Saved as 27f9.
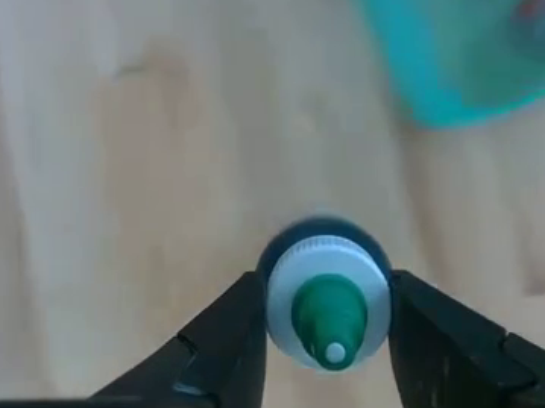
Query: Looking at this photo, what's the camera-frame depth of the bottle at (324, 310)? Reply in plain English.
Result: It's about 9.3 cm away.
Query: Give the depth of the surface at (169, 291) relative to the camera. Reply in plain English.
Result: Maybe 22.8 cm.
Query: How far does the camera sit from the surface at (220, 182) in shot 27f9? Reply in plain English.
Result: The camera is 23.0 cm from the surface at (220, 182) in shot 27f9.
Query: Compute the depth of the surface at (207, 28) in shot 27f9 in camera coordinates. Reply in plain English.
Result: About 23.6 cm from the camera.
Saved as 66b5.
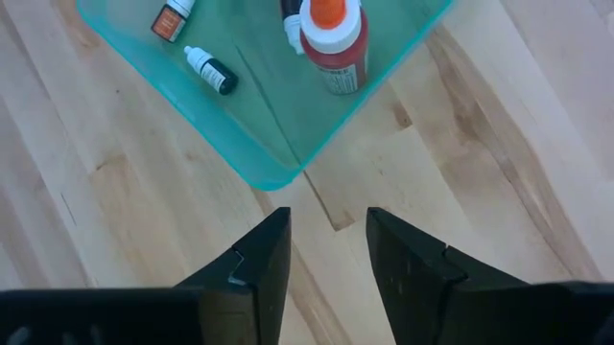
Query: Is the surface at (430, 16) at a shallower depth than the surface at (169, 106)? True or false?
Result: true
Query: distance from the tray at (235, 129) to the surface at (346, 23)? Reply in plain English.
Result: ~13.7 cm
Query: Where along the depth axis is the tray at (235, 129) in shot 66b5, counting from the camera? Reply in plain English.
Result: Close to 24.9 cm.
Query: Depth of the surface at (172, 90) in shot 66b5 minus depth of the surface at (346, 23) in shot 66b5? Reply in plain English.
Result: I'd say 8.0 cm.
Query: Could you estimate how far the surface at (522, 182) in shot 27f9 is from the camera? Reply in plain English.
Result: The camera is 22.5 cm from the surface at (522, 182) in shot 27f9.
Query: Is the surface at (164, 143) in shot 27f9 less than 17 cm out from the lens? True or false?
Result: false
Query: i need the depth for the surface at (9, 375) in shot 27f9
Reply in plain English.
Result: I'd estimate 22.8 cm.
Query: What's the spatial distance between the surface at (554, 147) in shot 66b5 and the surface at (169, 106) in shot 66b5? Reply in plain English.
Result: Around 28.9 cm.
